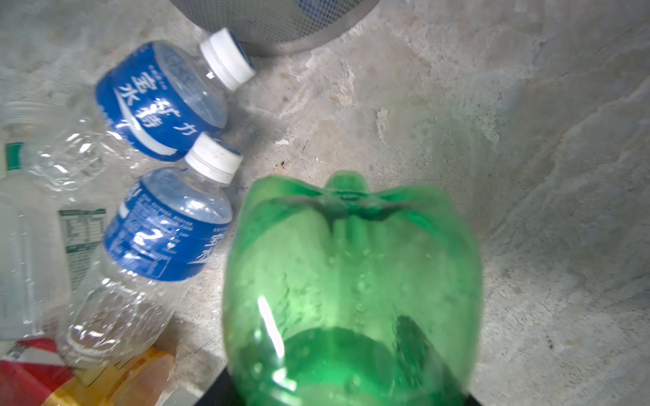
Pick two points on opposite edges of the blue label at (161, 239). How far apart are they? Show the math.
Actual span ≈ 4.3 cm
Edges: (144, 276), (175, 211)
Apparent span = √((175 - 144)² + (276 - 211)²) = 72 px
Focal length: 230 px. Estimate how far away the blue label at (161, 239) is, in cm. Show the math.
Distance = focal length × actual span / apparent span = 230 × 4.3 / 72 = 13.7 cm
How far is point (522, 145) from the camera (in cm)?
16.2
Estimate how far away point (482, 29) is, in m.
0.17
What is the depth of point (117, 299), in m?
0.14
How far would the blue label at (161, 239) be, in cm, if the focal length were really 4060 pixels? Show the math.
Distance = focal length × actual span / apparent span = 4060 × 4.3 / 72 = 242.5 cm
